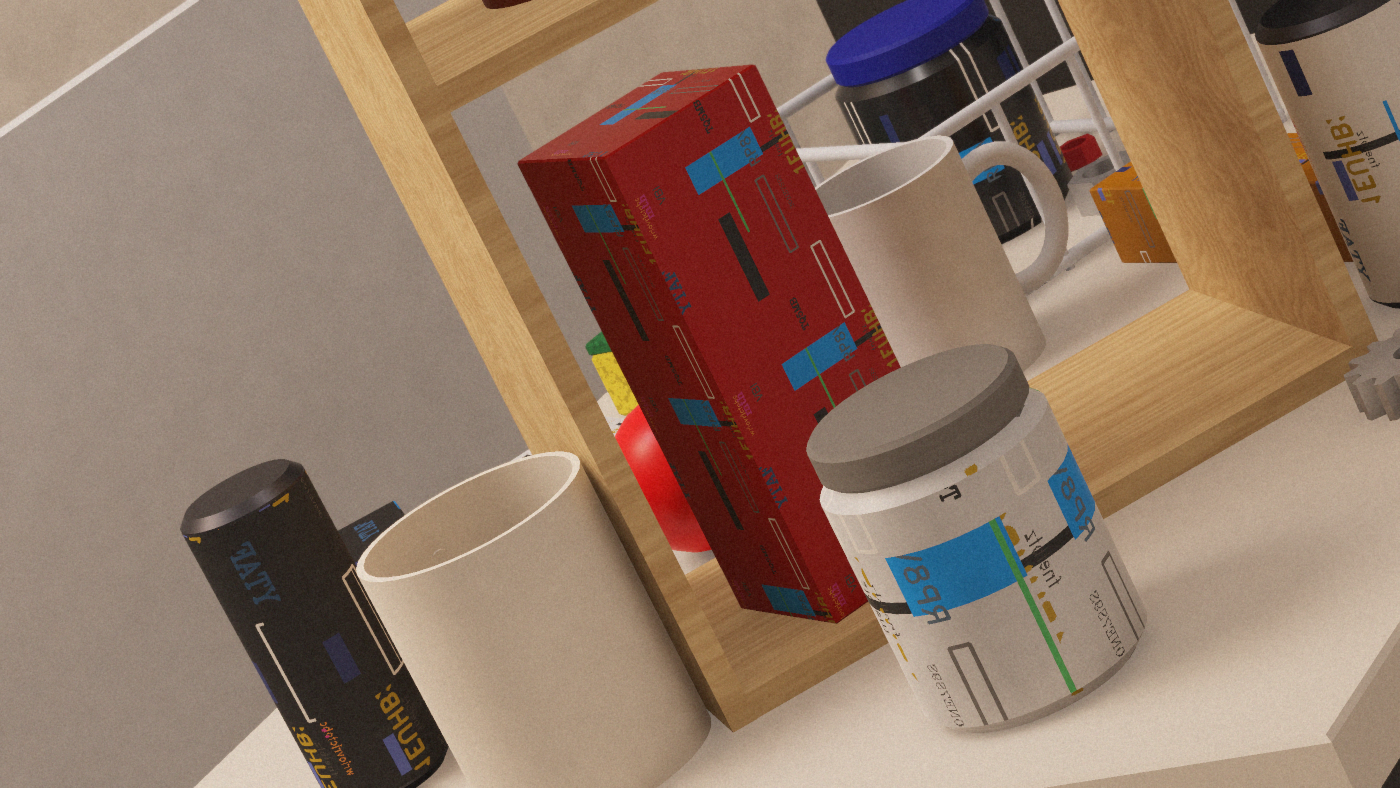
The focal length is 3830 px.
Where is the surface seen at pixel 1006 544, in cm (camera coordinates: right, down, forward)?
(10.0, 4.9, 125.3)

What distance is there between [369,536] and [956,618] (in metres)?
0.395

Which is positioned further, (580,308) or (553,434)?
(580,308)

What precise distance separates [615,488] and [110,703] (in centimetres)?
59.1

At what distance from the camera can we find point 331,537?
1.472m

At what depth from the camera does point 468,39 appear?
1.378 m

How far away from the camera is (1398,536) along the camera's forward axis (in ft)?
4.199

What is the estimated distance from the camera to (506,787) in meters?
1.378

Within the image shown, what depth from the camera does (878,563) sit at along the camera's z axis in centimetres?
126.7

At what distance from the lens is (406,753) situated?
148.2 cm

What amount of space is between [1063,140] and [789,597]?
546 mm

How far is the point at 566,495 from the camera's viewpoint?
1361mm

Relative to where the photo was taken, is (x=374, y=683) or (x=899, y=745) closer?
(x=899, y=745)

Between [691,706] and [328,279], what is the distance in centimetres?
71.7

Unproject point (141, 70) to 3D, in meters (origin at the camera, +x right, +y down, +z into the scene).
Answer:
(-0.289, -0.168, 1.983)

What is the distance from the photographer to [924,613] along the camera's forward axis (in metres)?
1.266

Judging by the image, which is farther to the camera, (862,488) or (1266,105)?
(1266,105)
